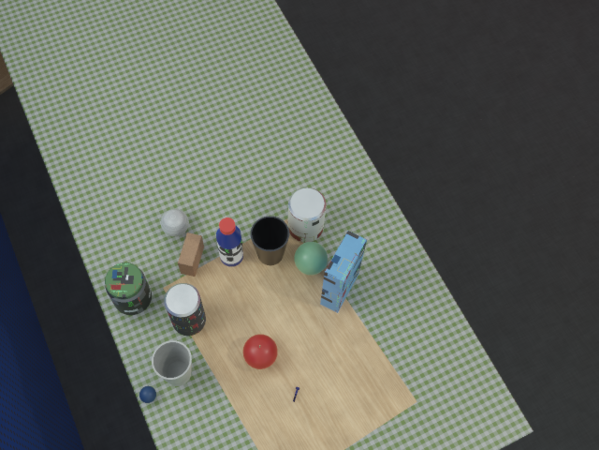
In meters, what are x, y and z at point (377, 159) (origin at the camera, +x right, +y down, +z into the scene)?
(0.266, -0.221, 2.599)

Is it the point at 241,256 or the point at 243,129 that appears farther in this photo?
the point at 243,129

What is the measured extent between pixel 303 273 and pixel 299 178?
0.757 ft

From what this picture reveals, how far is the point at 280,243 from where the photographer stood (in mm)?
1557

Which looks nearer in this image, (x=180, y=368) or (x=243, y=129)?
(x=180, y=368)

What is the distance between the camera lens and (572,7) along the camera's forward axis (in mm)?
2905

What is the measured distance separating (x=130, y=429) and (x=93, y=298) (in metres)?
0.426

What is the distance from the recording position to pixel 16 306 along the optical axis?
206.6cm

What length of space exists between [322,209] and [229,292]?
0.249 meters

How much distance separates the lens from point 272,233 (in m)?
1.544

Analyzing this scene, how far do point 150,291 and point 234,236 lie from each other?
0.206 metres

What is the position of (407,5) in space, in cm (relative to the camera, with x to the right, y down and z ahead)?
(40.9, -83.0, 289.3)

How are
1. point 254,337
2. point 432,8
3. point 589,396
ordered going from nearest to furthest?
point 254,337
point 589,396
point 432,8

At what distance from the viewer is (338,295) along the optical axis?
1.431 metres

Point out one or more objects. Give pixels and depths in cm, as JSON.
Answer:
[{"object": "can", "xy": [306, 214], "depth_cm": 148.3}, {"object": "box", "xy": [191, 254], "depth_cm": 150.0}]

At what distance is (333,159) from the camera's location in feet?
5.463

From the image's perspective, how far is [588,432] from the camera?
7.284 feet

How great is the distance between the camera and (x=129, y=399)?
87.86 inches
